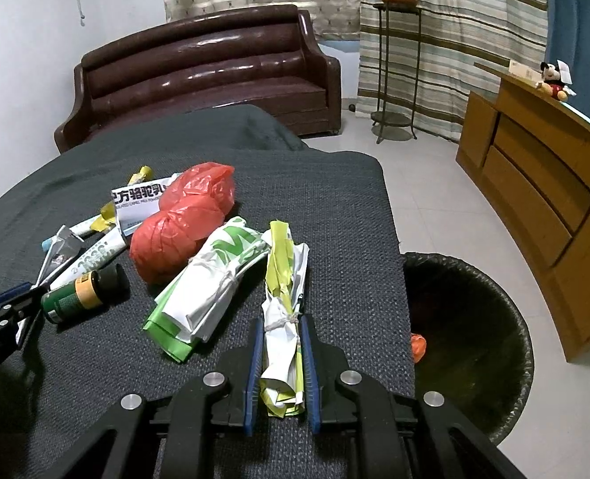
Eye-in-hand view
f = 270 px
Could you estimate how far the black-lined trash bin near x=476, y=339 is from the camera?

0.3 m

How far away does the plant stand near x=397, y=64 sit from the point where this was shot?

1.5 m

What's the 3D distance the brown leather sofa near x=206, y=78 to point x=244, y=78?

0.3 m

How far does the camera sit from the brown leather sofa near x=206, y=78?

1.6 m

